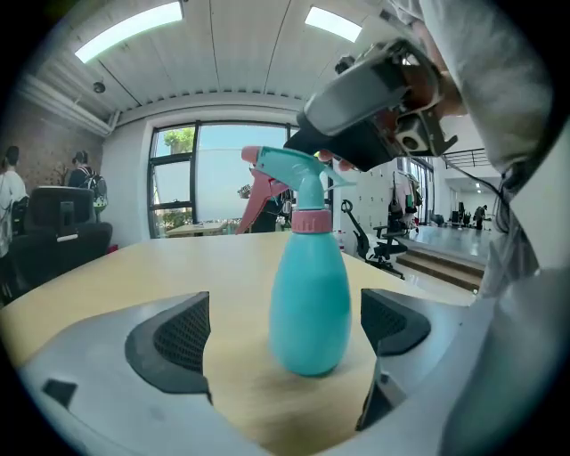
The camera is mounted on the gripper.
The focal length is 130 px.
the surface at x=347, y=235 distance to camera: 218.6 cm
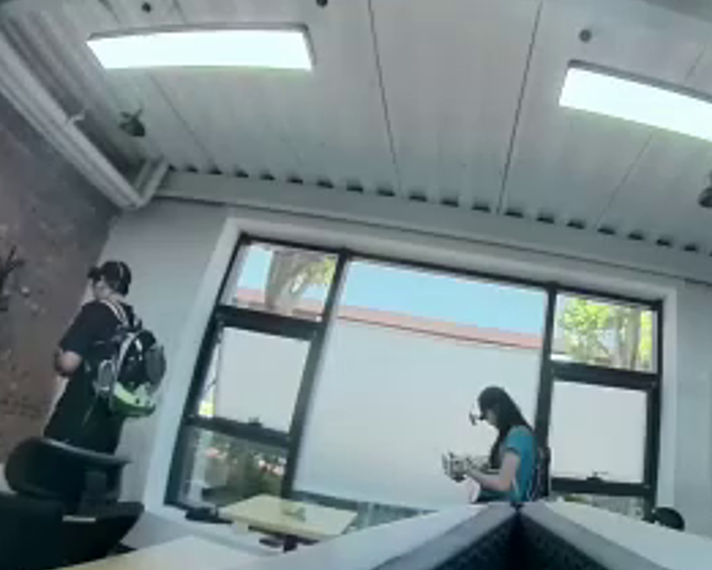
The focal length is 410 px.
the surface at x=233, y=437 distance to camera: 313.6 cm
